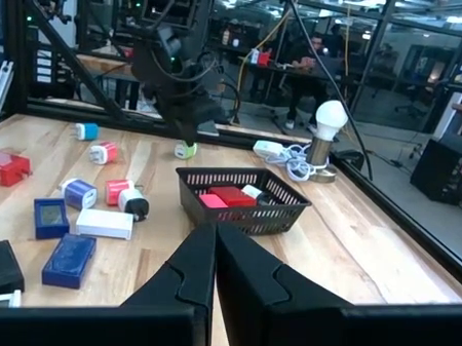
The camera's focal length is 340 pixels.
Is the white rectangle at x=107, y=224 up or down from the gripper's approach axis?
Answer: Move the gripper down.
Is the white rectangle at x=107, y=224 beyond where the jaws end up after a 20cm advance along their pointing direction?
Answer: Yes
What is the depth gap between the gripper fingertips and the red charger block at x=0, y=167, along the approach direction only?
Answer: About 32.2cm along the axis.
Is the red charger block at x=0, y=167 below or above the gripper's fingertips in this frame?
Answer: The red charger block at x=0, y=167 appears above the gripper's fingertips in the frame.
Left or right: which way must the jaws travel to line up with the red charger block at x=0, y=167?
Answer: Hmm, left.
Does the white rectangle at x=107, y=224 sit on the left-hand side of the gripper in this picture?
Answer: Yes
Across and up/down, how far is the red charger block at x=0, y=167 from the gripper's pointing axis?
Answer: Move the gripper 26.1cm left and 7.6cm down.
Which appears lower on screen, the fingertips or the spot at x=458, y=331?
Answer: The spot at x=458, y=331 is lower in the image.
